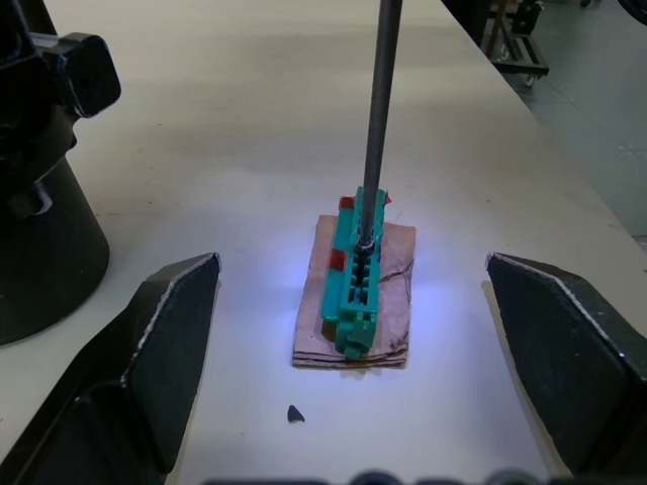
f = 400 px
The camera sees pixel (56, 311) at a depth of 97 millimeters.
In the depth comparison of pixel (520, 345) and pixel (296, 239), the closer one is pixel (520, 345).
Along the camera's viewing axis, the small green block at (354, 283) is 93 millimeters out.
The distance between the lens and pixel (306, 319) is 99 millimeters.
